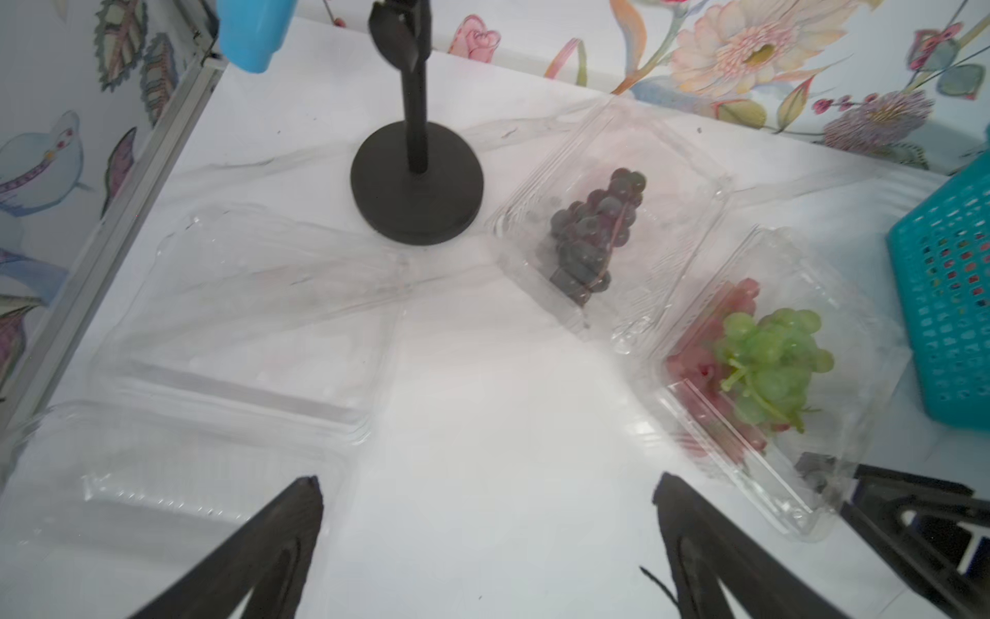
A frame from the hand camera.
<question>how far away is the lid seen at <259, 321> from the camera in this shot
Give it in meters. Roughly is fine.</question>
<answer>0.25 meters</answer>
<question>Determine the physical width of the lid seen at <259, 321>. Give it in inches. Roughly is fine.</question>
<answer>7 inches</answer>
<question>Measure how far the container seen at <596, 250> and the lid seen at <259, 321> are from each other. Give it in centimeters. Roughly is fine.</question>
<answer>24 centimeters</answer>
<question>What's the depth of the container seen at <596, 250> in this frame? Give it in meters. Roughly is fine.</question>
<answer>0.24 meters</answer>
